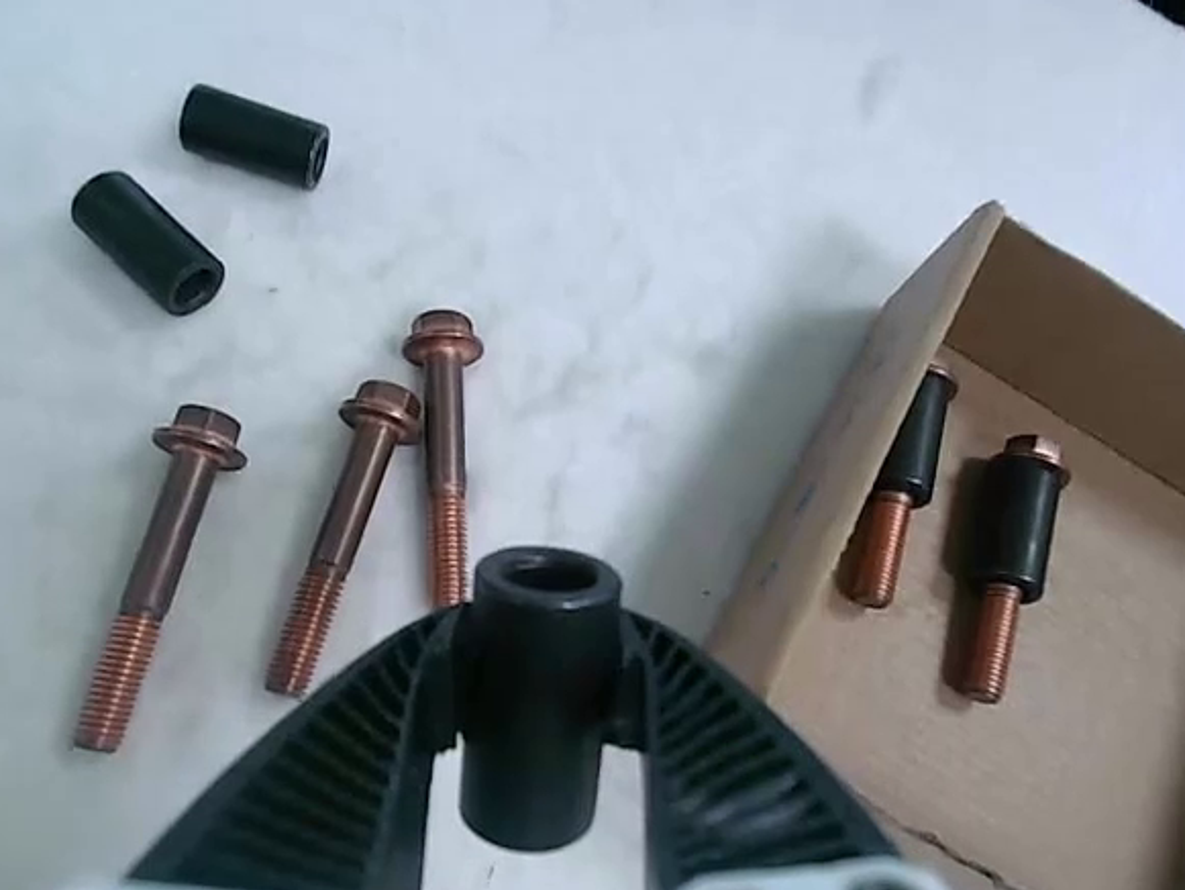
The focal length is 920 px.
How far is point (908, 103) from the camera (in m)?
0.314
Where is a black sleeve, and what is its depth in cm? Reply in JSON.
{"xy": [539, 752], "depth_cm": 12.1}
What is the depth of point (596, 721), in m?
0.123
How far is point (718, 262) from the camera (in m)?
0.273
